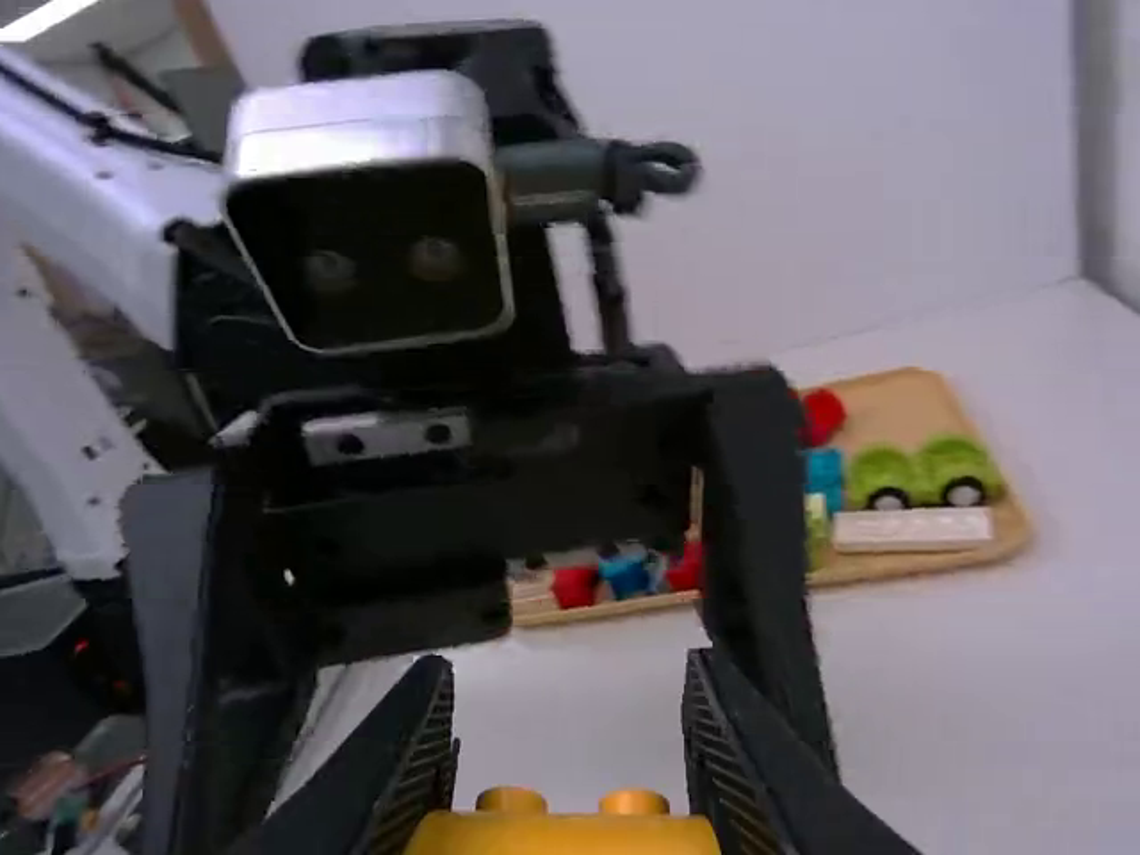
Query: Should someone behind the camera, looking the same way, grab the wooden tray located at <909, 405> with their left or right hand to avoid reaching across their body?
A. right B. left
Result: A
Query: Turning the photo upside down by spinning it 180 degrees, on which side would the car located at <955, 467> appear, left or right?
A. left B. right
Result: A
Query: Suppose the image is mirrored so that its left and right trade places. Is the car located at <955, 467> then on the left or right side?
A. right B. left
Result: B
